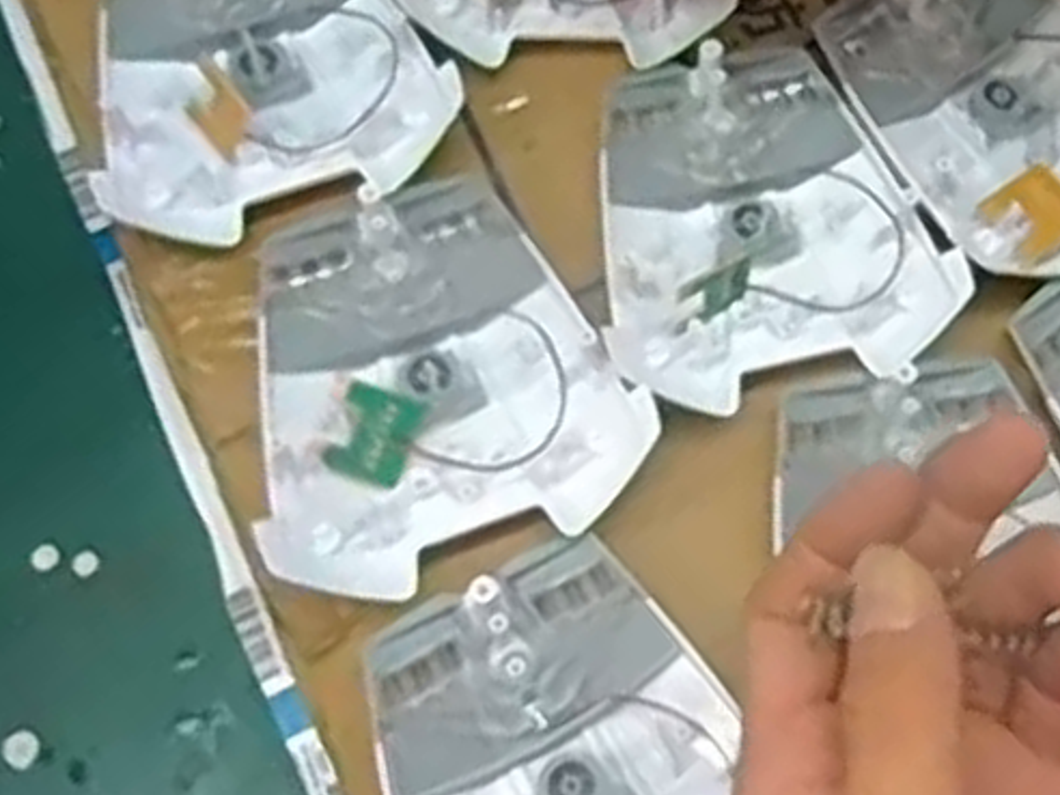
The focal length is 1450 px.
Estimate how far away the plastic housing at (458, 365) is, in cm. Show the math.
Edge pixels: (412, 187), (412, 600)
Real size ≈ 11.4 cm
Apparent size = 600 - 187 = 413 px
Distance = focal length × real size / apparent size = 1450 × 11.4 / 413 = 40.0 cm
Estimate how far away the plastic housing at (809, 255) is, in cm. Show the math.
Edge pixels: (603, 260), (967, 262)
Real size ≈ 10.6 cm
Apparent size = √((967 - 603)² + (262 - 260)²) = 364 px
Distance = focal length × real size / apparent size = 1450 × 10.6 / 364 = 42.2 cm
